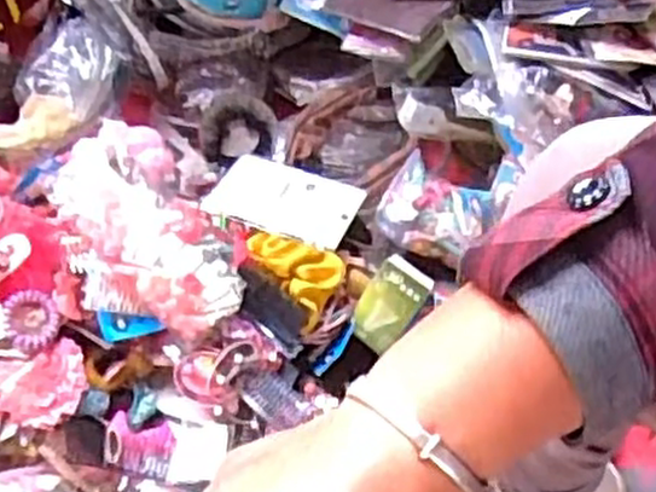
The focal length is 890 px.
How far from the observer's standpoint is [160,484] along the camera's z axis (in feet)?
2.736

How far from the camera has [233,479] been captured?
311 millimetres

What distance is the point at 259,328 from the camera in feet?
2.836

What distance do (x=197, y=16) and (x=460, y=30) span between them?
0.312 metres

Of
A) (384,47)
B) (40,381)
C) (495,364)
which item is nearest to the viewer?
(495,364)

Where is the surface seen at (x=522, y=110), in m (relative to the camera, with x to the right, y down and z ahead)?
(0.185, -0.129, 0.826)

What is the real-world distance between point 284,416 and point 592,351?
0.554 meters

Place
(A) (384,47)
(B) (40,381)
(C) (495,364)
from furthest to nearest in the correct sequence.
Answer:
(A) (384,47) → (B) (40,381) → (C) (495,364)

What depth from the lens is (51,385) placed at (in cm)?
83.7

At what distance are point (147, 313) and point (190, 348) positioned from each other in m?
0.054

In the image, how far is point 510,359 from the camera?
0.297m

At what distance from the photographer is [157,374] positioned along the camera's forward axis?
90.3 cm

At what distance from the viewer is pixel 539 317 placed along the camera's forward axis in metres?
0.298

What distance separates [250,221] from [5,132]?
1.061ft

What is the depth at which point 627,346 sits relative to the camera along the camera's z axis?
0.302 metres

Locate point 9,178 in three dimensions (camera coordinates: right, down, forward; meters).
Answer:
(-0.334, -0.072, 0.987)

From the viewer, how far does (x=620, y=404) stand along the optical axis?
0.309 m

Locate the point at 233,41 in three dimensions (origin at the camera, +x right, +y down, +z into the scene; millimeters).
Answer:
(-109, -241, 1065)

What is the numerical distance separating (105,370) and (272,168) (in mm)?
264

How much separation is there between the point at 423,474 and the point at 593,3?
726 millimetres

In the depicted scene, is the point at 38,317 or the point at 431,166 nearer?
the point at 38,317

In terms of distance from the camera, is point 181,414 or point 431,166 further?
point 431,166

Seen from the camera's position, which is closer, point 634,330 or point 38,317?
point 634,330
